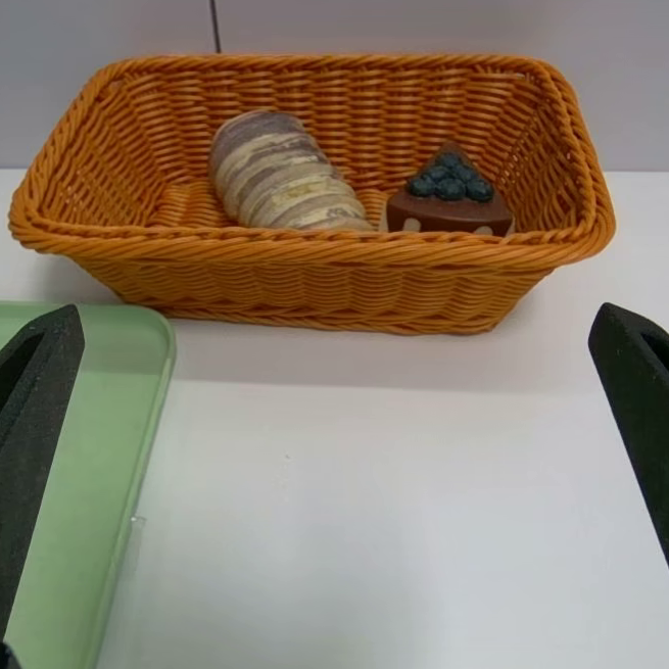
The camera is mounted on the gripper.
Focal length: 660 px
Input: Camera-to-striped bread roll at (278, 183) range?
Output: It's 387 millimeters away.
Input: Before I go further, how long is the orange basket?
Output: Maybe 297 millimeters.
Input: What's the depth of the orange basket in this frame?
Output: Close to 420 millimeters.
